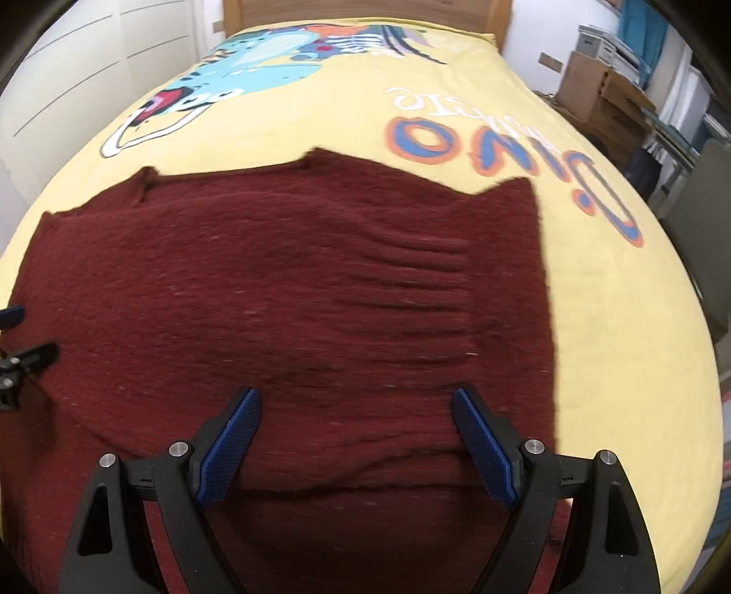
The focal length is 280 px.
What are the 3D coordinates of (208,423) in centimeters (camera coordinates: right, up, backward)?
(-5.2, -3.8, -8.1)

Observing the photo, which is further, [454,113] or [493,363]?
[454,113]

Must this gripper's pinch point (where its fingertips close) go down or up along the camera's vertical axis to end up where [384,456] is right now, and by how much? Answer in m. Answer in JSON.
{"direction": "down", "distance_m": 0.021}

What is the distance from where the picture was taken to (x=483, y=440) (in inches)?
3.19

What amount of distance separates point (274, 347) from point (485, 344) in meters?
0.097

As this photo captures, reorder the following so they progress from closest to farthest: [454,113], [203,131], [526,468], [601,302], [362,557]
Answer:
[526,468] < [362,557] < [601,302] < [203,131] < [454,113]

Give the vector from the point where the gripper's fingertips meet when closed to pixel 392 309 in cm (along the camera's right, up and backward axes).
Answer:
(1.4, 3.9, -0.3)

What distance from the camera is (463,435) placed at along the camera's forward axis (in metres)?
0.097

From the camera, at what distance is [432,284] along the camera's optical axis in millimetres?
135

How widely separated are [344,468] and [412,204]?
0.155 metres

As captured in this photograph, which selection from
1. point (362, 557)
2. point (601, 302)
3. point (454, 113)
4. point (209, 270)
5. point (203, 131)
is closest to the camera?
point (362, 557)

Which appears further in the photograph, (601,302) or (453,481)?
(601,302)

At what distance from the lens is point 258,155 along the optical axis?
0.218m

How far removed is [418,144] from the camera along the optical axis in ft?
0.779

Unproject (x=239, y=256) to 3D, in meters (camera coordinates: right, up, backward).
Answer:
(-0.067, 0.032, -0.144)

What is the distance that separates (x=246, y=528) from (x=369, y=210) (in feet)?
0.595

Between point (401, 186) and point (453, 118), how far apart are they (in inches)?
8.58

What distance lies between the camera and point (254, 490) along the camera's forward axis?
9.8 centimetres

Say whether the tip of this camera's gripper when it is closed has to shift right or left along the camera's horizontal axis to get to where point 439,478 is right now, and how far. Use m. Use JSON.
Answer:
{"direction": "right", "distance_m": 0.031}

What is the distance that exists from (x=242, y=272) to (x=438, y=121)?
29.6 centimetres

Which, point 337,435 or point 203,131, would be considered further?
point 203,131

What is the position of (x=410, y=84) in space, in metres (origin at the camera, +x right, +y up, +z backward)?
(0.088, 0.408, -0.375)

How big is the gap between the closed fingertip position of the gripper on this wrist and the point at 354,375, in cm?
1.6

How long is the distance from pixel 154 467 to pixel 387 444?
0.086 m

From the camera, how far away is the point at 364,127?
251mm

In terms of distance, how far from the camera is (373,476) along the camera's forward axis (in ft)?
0.328

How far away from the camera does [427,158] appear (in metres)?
0.225
